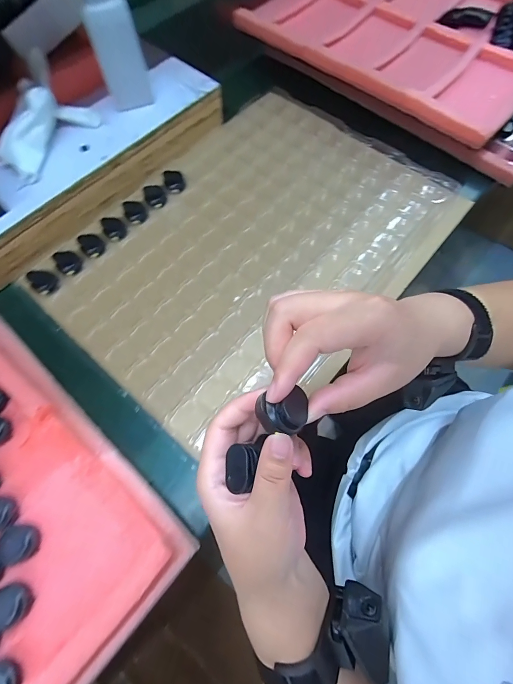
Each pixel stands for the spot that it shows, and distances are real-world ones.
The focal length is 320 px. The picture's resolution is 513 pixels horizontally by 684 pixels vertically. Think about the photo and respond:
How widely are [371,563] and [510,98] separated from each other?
643 millimetres

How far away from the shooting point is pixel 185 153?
0.483m

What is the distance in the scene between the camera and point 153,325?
1.259 ft

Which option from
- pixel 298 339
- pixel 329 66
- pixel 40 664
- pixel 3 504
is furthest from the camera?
pixel 329 66

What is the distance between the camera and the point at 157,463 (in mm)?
329

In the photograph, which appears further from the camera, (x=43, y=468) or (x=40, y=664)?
(x=43, y=468)

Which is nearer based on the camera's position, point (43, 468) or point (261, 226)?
point (43, 468)

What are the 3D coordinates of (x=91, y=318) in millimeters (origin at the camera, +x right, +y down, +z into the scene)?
(-200, -28, 387)

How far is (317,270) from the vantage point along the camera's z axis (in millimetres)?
411

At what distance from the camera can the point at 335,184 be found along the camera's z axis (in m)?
0.463

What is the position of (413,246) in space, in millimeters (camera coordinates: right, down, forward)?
(207, -126, 421)

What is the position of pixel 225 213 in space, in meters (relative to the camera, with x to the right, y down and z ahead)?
(-0.043, -0.182, 0.450)

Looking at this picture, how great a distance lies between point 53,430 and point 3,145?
1.128 ft

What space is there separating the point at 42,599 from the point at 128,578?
2.76 inches

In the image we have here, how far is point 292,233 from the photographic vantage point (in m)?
0.436

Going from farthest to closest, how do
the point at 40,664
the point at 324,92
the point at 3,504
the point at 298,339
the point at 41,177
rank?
the point at 324,92 > the point at 41,177 > the point at 3,504 > the point at 40,664 > the point at 298,339

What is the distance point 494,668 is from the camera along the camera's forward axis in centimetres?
17.1

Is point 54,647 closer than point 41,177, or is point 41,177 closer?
point 54,647

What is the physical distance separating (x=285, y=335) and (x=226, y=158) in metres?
0.406

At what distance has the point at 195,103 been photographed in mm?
461

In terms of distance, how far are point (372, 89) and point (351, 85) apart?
0.124 feet

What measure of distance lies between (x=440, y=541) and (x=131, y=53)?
599 mm

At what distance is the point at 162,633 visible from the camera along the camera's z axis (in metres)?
0.521
